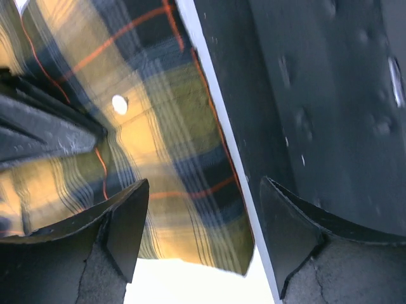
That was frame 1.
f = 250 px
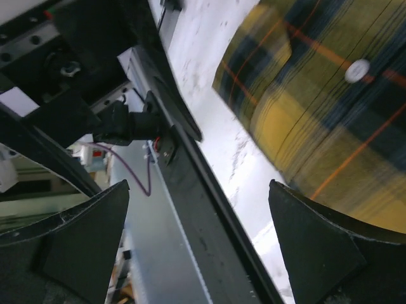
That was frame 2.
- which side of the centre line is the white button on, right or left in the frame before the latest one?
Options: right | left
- left
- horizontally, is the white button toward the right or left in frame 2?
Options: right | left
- right
